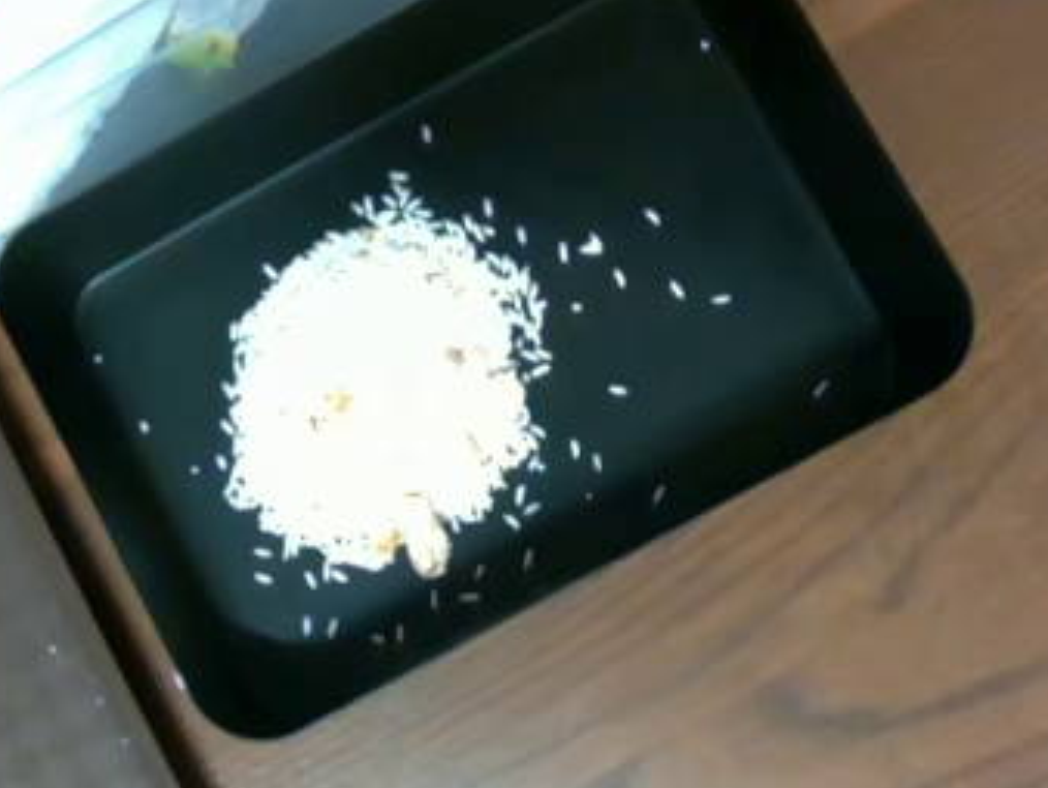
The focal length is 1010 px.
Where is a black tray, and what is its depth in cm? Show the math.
Position in the image: (621, 94)
Endpoints: (98, 504), (850, 103)
Apparent size = sqrt((850 - 98)^2 + (504 - 103)^2) = 852 px
True size ≈ 27.8 cm
Distance = focal length * true size / apparent size = 1010 * 27.8 / 852 = 33.0 cm
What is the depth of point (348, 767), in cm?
35.0
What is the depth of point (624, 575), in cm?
34.5
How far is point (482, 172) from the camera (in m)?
0.353
